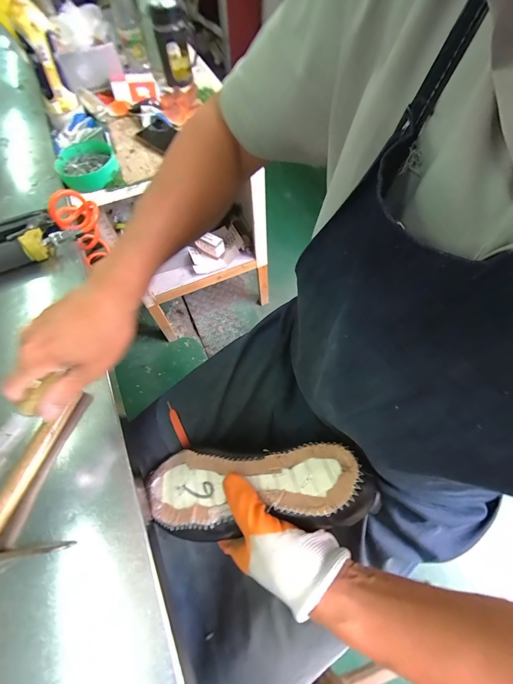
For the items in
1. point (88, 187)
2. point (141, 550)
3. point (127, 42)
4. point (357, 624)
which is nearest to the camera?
point (357, 624)

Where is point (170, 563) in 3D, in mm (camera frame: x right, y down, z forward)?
(-120, 309, 395)

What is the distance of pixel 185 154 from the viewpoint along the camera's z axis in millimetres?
280

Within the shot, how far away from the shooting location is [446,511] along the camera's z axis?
312 millimetres

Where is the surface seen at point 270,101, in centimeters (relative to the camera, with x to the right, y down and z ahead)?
(1.2, -20.6, 24.4)

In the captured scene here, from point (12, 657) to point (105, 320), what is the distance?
0.307 metres

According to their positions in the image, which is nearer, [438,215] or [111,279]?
[438,215]

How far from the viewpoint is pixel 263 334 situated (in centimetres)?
41.9

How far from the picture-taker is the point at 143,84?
0.710 meters

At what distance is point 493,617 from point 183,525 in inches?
10.41

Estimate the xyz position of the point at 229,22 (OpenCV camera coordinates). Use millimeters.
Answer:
(-151, -1820, 1614)

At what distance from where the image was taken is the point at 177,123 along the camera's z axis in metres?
0.667

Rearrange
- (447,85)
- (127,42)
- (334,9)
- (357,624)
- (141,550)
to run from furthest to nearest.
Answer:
(127,42), (141,550), (357,624), (334,9), (447,85)

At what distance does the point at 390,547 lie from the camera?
31.8 cm

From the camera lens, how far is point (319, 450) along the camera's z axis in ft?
0.957

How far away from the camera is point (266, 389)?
387mm

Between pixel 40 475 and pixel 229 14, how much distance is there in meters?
2.378

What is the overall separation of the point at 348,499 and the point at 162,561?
30.6 centimetres

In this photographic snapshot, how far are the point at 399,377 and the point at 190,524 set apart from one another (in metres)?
0.257

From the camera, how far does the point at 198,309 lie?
1.245 metres

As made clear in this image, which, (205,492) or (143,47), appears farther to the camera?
(143,47)

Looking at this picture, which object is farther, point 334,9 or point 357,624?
point 357,624

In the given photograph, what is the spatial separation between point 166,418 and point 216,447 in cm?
8.5
